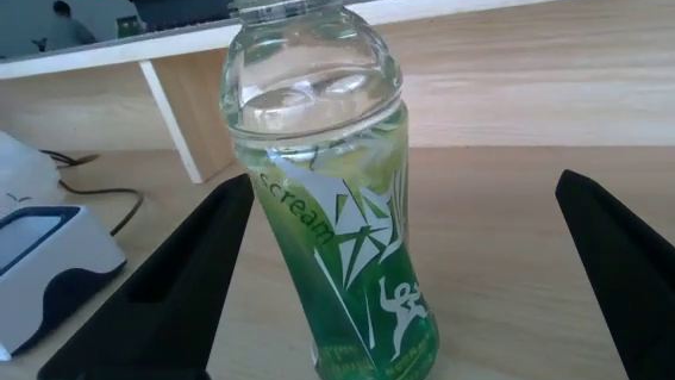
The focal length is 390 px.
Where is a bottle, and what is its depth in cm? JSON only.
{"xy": [313, 105], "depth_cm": 12.2}
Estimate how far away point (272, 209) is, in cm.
14.1
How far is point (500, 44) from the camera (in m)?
0.369
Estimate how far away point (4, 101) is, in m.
0.727
